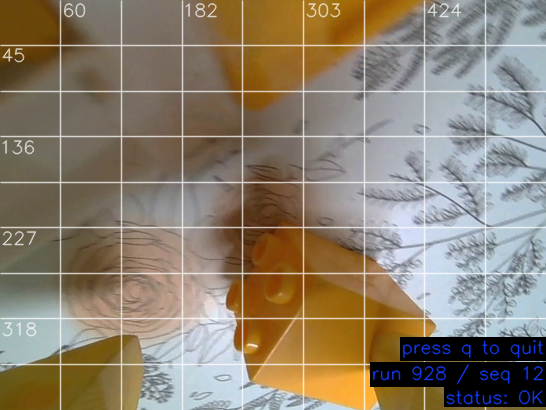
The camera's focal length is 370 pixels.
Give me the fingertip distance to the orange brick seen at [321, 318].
approximately 2.0 centimetres
